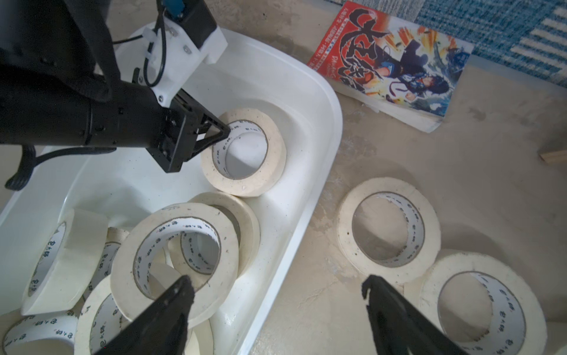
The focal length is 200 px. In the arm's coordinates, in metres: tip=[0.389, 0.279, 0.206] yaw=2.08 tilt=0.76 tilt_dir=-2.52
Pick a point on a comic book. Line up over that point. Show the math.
Comic book: pixel (395, 58)
Going straight down, the gripper lands at: (292, 264)
Gap right in the image ≈ 0.157 m
Gap up in the image ≈ 0.269 m
Image right, in the arm's axes = (cos(yaw), sin(yaw)) = (cos(2.08), sin(2.08)) = (-0.487, 0.873)
Image up, in the arm's axes = (-sin(yaw), cos(yaw)) = (-0.873, -0.487)
Move = gap right * image right + gap up * image up = 0.157 * (-0.487, 0.873) + 0.269 * (-0.873, -0.487) = (-0.311, 0.006) m
Goal = tip + move = (0.389, 0.279) + (-0.311, 0.006) = (0.078, 0.285) m
Length of the move = sqrt((-0.311)^2 + 0.006^2) = 0.311 m
Lined up before moving (within 0.02 m)? 0.311 >= 0.02, so no
